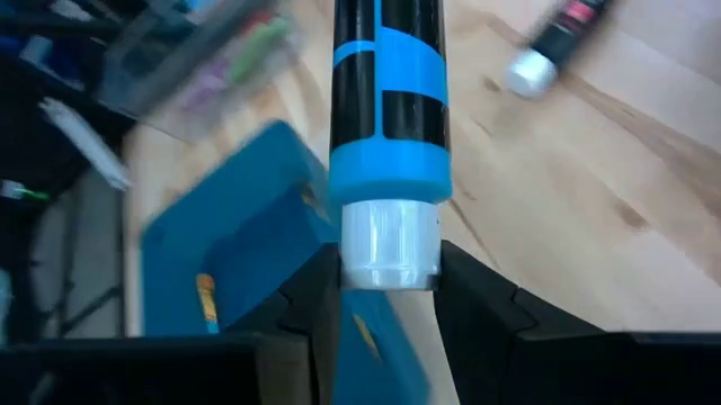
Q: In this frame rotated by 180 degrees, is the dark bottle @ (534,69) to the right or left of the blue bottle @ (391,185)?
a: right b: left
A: b
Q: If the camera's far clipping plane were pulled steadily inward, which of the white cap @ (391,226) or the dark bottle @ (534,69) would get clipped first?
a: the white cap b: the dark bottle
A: b
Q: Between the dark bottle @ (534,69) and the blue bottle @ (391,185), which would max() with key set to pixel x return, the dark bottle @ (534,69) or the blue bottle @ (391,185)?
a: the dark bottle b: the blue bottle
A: a
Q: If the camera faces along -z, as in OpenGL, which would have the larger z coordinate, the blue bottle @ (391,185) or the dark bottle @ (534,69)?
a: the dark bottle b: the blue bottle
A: b
